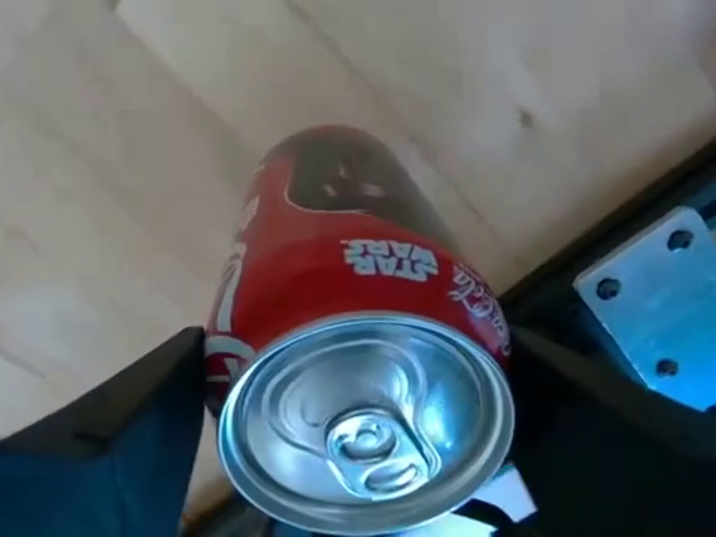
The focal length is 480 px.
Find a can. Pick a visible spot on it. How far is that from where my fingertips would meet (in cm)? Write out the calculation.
Where the fingertips would meet: pixel (360, 352), depth ≈ 10.9 cm
Can: pixel (358, 343), depth ≈ 8.3 cm
Ahead = object depth − fingertip depth = 8.3 − 10.9 = -2.6 cm
Right of the fingertips ≈ -0.3 cm
Down from the fingertips ≈ -0.6 cm
Total distance = √(ahead² + right² + down²) = √((-2.6)² + (-0.3)² + (-0.6)²) = 2.7 cm
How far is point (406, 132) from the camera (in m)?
0.180
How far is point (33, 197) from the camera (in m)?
0.190
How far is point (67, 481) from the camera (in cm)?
4.8
